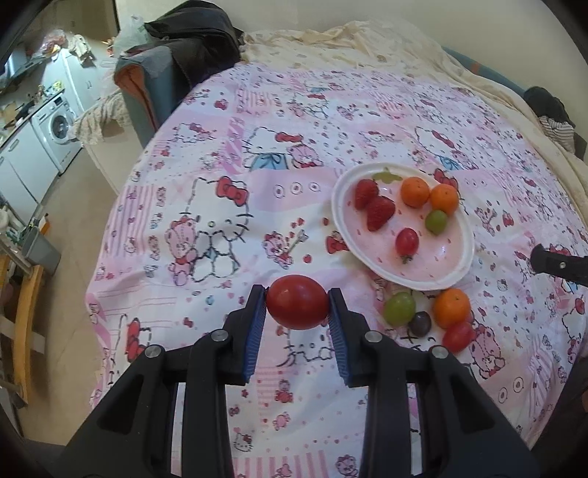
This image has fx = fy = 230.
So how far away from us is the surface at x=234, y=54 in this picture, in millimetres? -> roughly 784 millimetres
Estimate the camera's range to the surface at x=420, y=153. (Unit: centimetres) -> roughly 32.3 centimetres
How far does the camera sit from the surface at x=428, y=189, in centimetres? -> roughly 26.6 centimetres
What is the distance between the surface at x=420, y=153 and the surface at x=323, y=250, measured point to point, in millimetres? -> roughly 252 millimetres
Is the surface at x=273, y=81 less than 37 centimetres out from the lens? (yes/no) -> no
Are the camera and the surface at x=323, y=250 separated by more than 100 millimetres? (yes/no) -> yes
